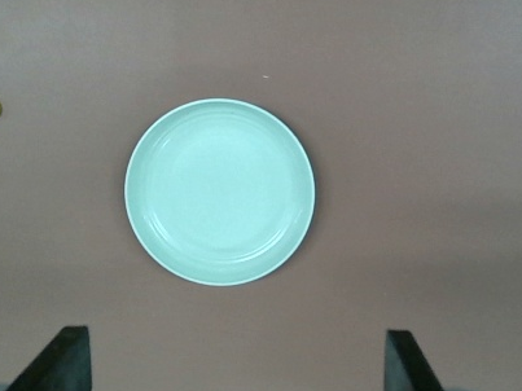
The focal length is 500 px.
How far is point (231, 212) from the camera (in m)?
0.545
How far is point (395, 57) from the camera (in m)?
0.524
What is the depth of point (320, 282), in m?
0.556
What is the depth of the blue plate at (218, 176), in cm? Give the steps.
True size ≈ 19.8 cm
Opposite edges: (124, 192), (314, 192)
Size in pixels = 314 - 124 = 190 px
Depth = focal length · true size / size in pixels = 500 · 19.8 / 190 = 52.1 cm
